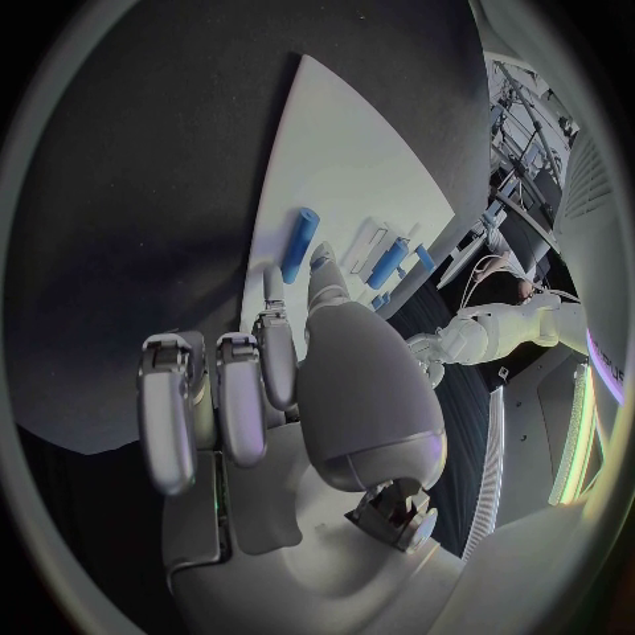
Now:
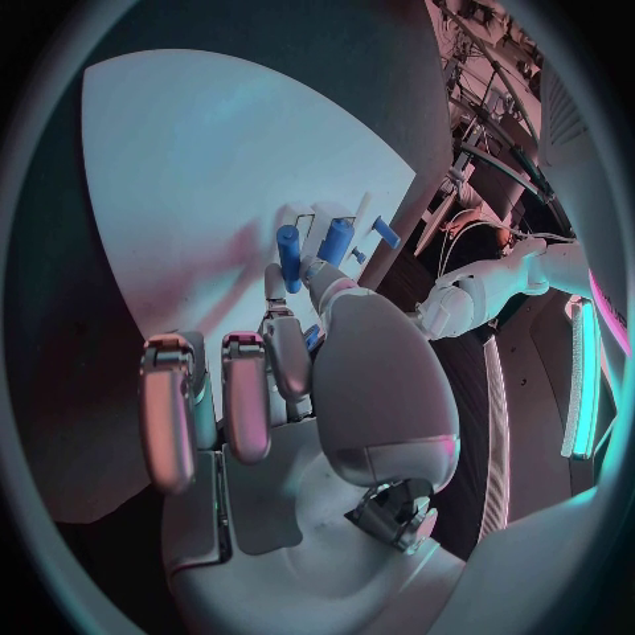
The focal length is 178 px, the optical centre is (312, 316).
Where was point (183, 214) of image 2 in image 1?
[317, 198]
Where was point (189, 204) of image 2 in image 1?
[323, 193]
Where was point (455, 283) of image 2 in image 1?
[474, 317]
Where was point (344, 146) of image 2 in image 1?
[413, 186]
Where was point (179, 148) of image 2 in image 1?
[333, 154]
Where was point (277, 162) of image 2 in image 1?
[375, 186]
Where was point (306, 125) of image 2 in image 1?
[397, 167]
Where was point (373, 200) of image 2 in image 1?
[421, 229]
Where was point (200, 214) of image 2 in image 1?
[325, 203]
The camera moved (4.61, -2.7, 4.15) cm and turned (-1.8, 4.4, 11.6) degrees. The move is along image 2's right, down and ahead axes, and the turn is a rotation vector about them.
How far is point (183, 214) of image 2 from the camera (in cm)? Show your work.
Match in image 1: (317, 198)
Lens distortion: too large to triangulate
Depth by eye ≈ 7.0 cm
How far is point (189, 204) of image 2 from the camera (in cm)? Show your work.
Match in image 1: (323, 193)
Lens distortion: too large to triangulate
Depth by eye ≈ 7.0 cm
